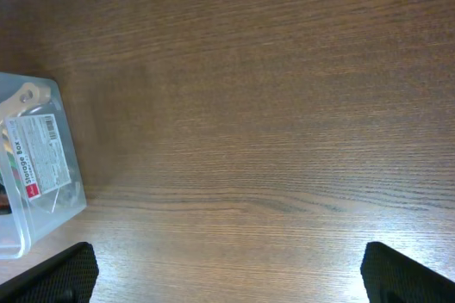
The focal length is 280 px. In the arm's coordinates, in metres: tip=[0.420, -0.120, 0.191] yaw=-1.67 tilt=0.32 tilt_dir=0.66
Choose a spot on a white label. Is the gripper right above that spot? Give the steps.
White label: at (34, 134)
Spot straight below the gripper: (270, 150)
Offset right in the picture ≈ -0.232 m
Offset up in the picture ≈ 0.016 m
Picture right, in the arm's axes = (cos(yaw), sin(yaw)) = (cos(-1.67), sin(-1.67)) = (-0.099, -0.995)
Picture up, in the arm's axes = (-sin(yaw), cos(yaw)) = (0.995, -0.099)
Move = offset right * picture right + offset up * picture up = -0.232 * (-0.099, -0.995) + 0.016 * (0.995, -0.099) = (0.039, 0.229) m
New position = tip + move = (0.420, -0.120) + (0.039, 0.229) = (0.459, 0.109) m
Distance to move = sqrt(0.039^2 + 0.229^2) = 0.232 m
Lined up (within 0.02 m)? 0.232 >= 0.02, so no
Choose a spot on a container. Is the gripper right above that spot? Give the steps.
Container: at (16, 175)
Spot straight below the gripper: (270, 150)
Offset right in the picture ≈ -0.222 m
Offset up in the picture ≈ -0.017 m
Picture right, in the arm's axes = (cos(yaw), sin(yaw)) = (cos(-1.67), sin(-1.67)) = (-0.099, -0.995)
Picture up, in the arm's axes = (-sin(yaw), cos(yaw)) = (0.995, -0.099)
Move = offset right * picture right + offset up * picture up = -0.222 * (-0.099, -0.995) + (-0.017) * (0.995, -0.099) = (0.005, 0.223) m
New position = tip + move = (0.420, -0.120) + (0.005, 0.223) = (0.425, 0.103) m
Distance to move = sqrt(0.005^2 + 0.223^2) = 0.223 m
Lined up (within 0.02 m)? 0.223 >= 0.02, so no
